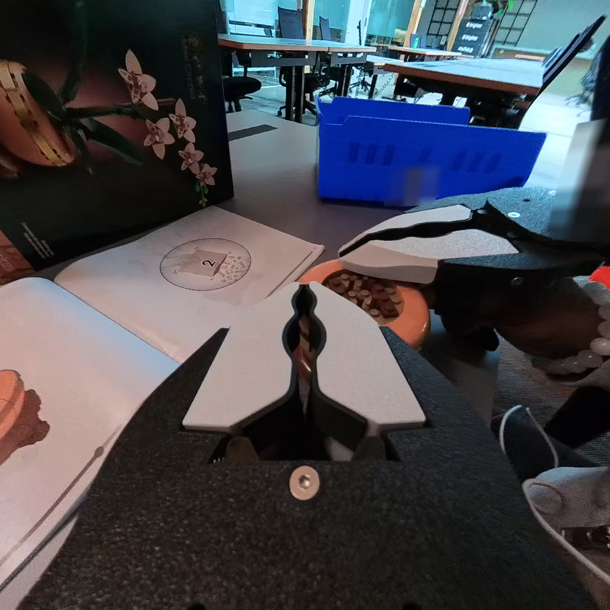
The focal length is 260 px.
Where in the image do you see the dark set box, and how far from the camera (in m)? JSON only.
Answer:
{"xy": [99, 132], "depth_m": 0.221}

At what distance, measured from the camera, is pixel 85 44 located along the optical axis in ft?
0.62

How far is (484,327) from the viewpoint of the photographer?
0.20 m

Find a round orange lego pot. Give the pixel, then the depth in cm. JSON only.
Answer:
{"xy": [412, 321], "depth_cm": 13.4}

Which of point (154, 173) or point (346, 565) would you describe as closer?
point (346, 565)

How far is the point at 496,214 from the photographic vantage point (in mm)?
158

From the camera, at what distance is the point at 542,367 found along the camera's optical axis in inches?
7.33

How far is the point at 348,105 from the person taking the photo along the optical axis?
1.489 feet

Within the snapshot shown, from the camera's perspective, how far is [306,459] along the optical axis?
0.15 metres

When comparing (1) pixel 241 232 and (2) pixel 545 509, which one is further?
(1) pixel 241 232

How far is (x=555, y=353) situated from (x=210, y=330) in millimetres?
246

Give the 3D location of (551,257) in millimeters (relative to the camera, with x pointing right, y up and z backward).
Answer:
(122, 23, -126)

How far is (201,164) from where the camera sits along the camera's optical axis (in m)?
0.31

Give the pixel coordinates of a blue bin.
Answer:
(412, 158)

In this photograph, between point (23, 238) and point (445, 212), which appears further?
point (23, 238)

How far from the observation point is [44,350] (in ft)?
0.56

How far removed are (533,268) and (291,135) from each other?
0.66m

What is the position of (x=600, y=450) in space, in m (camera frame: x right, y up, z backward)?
(0.936, -0.460, -0.810)

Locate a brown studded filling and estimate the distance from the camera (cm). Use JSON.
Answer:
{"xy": [366, 294], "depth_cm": 15.0}

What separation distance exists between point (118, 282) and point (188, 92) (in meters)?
0.20

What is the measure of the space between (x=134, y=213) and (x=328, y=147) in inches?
9.58

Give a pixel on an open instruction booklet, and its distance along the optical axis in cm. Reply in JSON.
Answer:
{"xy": [165, 297], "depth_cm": 22.8}
